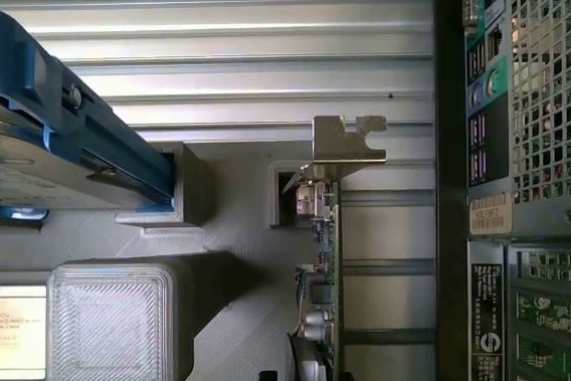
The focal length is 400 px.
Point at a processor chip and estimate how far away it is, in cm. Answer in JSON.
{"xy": [10, 322], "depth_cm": 20.7}
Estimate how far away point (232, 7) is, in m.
0.234
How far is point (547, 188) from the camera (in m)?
0.146
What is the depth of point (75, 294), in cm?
8.1
